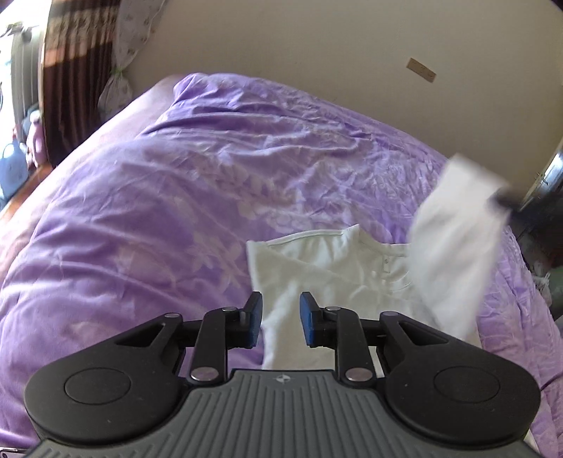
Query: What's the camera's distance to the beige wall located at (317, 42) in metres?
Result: 1.36
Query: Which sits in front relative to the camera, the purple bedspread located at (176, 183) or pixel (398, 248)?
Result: purple bedspread located at (176, 183)
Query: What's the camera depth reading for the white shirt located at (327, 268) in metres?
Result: 0.40
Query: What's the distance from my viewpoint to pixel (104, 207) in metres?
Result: 0.27
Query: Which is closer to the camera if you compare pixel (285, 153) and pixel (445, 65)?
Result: pixel (285, 153)
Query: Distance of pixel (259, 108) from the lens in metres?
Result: 0.67
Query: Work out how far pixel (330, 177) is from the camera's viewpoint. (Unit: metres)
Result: 0.58
